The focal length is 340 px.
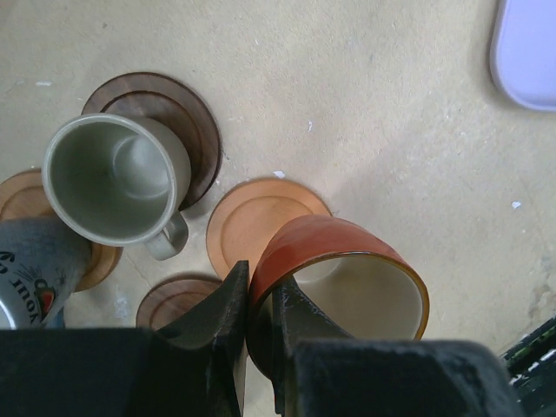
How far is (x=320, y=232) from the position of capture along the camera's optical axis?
121mm

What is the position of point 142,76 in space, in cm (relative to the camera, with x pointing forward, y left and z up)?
(20.1, 8.4, 8.1)

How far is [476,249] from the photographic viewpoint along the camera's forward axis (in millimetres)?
241

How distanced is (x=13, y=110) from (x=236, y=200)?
0.498 feet

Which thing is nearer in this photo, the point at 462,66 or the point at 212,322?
the point at 212,322

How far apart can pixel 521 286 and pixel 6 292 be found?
31.9cm

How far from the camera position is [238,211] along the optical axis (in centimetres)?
22.6

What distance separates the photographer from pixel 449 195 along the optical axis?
0.753 ft

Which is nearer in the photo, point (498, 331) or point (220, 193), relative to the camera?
point (220, 193)

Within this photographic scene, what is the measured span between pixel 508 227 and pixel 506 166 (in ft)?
0.14

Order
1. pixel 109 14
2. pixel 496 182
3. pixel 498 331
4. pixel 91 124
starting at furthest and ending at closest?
pixel 498 331 → pixel 496 182 → pixel 109 14 → pixel 91 124

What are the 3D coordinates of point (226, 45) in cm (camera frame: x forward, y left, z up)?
(20.1, 3.4, 9.9)

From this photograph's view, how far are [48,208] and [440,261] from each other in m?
0.27

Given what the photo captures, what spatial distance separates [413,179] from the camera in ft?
0.74

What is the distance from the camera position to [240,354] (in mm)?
84

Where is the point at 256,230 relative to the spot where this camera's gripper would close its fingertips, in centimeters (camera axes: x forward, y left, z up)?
(8.2, 0.9, 1.2)

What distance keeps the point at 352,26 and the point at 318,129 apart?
6.2cm

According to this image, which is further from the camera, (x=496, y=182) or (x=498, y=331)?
(x=498, y=331)

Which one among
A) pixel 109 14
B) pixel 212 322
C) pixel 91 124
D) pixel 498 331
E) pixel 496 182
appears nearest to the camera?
pixel 212 322

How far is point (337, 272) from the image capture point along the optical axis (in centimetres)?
17.1

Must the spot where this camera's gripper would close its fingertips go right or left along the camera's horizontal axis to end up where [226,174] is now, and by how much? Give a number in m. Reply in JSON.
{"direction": "left", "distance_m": 0.029}

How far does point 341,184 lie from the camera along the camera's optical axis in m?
0.23

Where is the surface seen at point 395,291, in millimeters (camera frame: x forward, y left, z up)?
(132, -44, -31)

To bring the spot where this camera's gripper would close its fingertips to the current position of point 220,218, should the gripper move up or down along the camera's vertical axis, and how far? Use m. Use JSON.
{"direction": "up", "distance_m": 0.020}

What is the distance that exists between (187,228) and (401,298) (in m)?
0.14

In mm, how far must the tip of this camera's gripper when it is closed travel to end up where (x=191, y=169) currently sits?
100

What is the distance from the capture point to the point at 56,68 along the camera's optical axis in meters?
0.20
